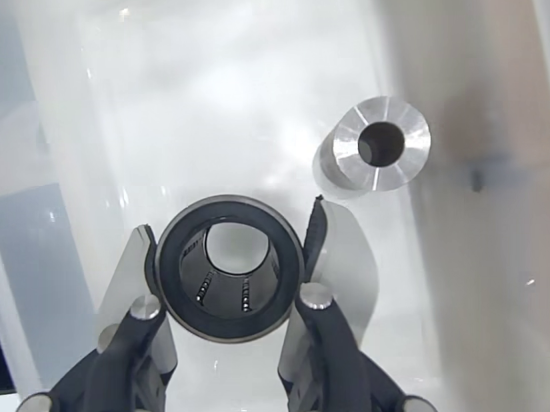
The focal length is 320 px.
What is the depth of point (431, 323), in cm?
18.0
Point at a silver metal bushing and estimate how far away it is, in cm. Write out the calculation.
Position in the image: (374, 150)
Opposite edges: (341, 119), (412, 178)
Size in the image = sqrt((412 - 341)^2 + (178 - 119)^2) = 92 px
Actual size ≈ 3.8 cm
Distance = focal length * actual size / size in the image = 320 * 3.8 / 92 = 13.2 cm
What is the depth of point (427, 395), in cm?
18.4
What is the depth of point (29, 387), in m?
0.114
